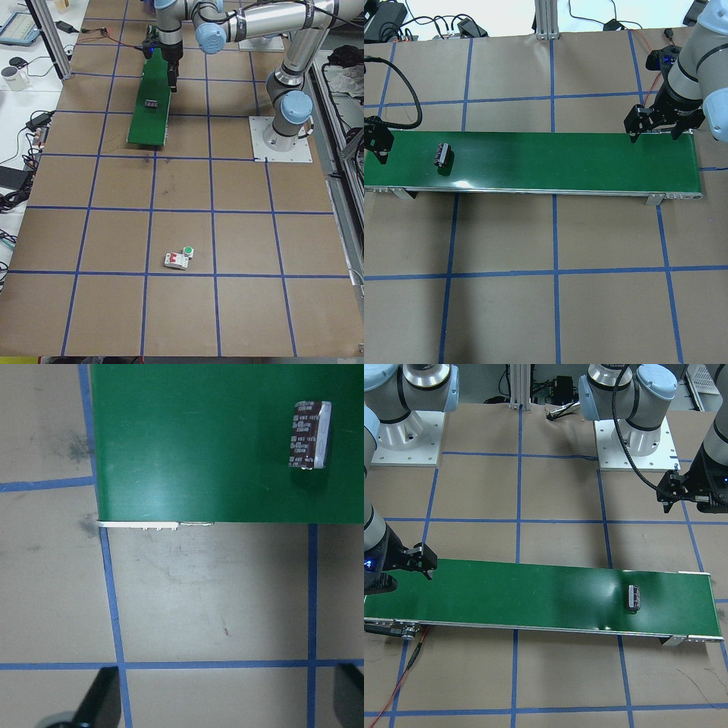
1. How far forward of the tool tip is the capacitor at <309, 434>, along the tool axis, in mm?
151 mm
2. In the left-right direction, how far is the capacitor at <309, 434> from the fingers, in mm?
82 mm to the right
